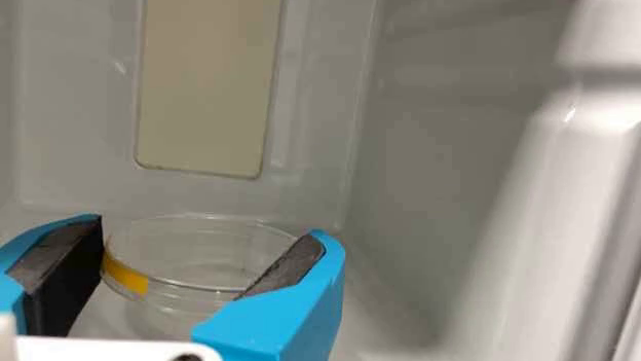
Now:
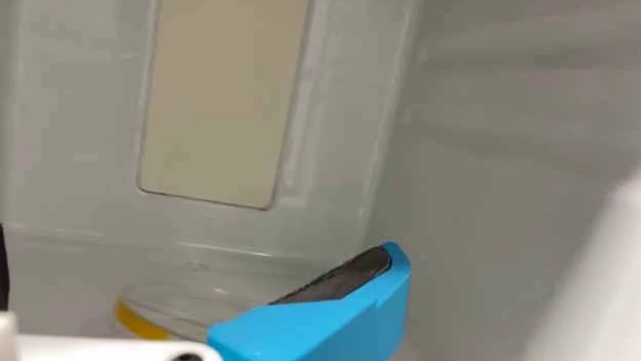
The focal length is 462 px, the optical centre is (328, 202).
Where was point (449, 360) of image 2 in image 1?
[417, 292]
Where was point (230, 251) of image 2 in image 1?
[224, 218]
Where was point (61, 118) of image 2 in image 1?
[63, 102]
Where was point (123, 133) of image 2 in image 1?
[120, 113]
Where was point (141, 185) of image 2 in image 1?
[138, 159]
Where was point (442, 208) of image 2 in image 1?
[408, 161]
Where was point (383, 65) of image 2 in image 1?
[354, 39]
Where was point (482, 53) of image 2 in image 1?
[435, 18]
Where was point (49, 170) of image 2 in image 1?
[56, 149]
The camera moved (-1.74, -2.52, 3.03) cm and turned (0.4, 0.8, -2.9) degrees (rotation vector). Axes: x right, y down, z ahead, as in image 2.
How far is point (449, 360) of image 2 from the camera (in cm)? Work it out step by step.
Same point in image 1: (417, 292)
Lens distortion: small
Without the rotation = (417, 292) rotated by (-0.4, -0.8, 2.9) degrees = (406, 299)
Disparity in y = 299 - 360 = -61 px
Pixels from centre = 299 - 202 = 97 px
Depth = (focal length × move down - pixels from centre × move ahead) / disparity = (462 × (-2.52) - 97 × 3.03) / (-61) = (-1164.24 - 293.91) / (-61) = -1458.15 / (-61) = 23.9 cm
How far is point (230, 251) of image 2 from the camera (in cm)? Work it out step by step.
Same point in image 1: (224, 218)
Lens distortion: small
Without the rotation = (224, 218) rotated by (-0.4, -0.8, 2.9) degrees = (216, 216)
Disparity in y = 216 - 251 = -35 px
Pixels from centre = 216 - 202 = 14 px
Depth = (focal length × move down - pixels from centre × move ahead) / disparity = (462 × (-2.52) - 14 × 3.03) / (-35) = (-1164.24 - 42.42) / (-35) = -1206.66 / (-35) = 34.5 cm
